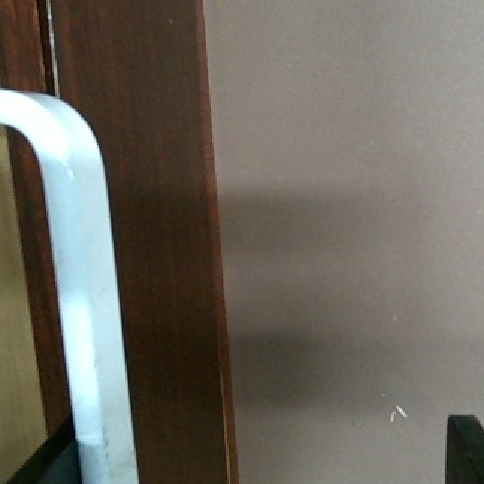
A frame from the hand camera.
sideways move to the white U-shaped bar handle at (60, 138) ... 4.1 cm to the left
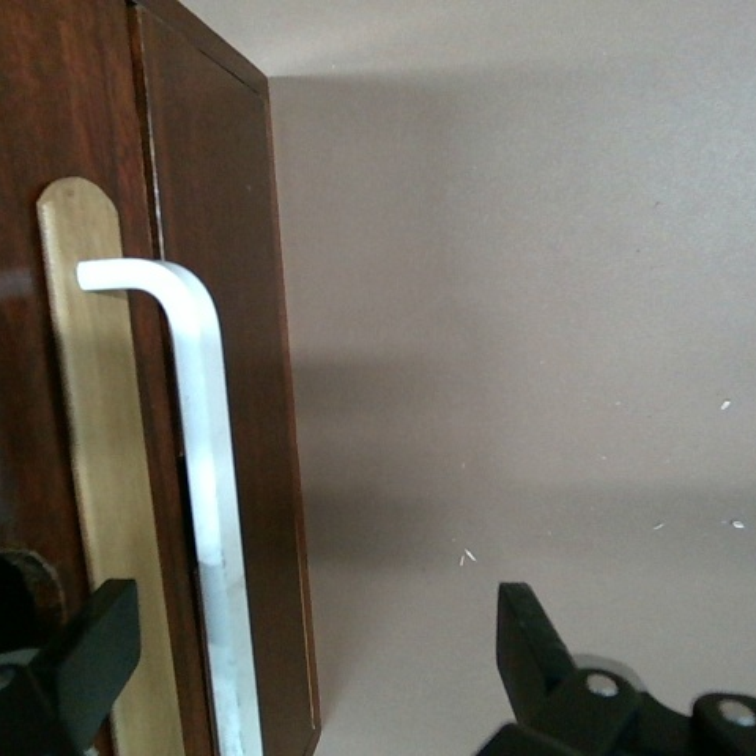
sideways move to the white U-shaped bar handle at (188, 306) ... 3.0 cm to the left
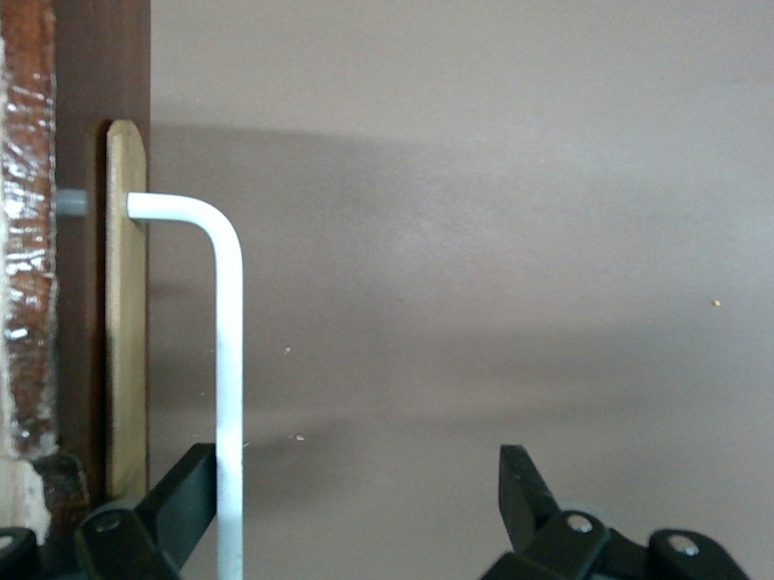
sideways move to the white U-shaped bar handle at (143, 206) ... 6.2 cm to the left
